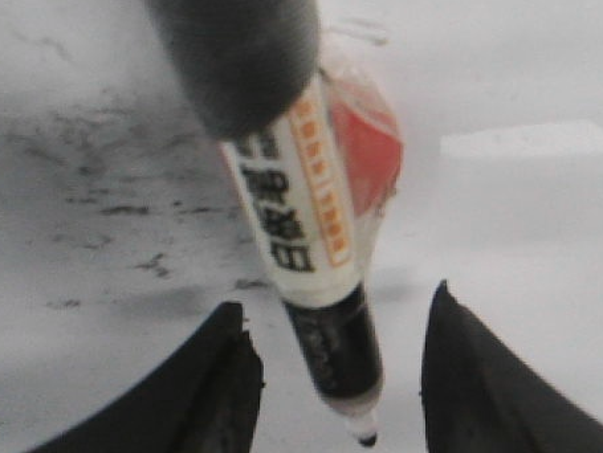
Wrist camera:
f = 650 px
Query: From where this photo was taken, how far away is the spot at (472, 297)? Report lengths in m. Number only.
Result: 0.144
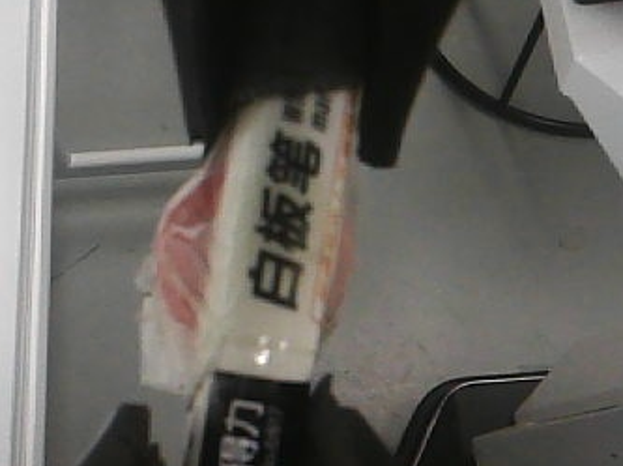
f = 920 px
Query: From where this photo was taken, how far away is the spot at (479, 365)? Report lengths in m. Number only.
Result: 1.028
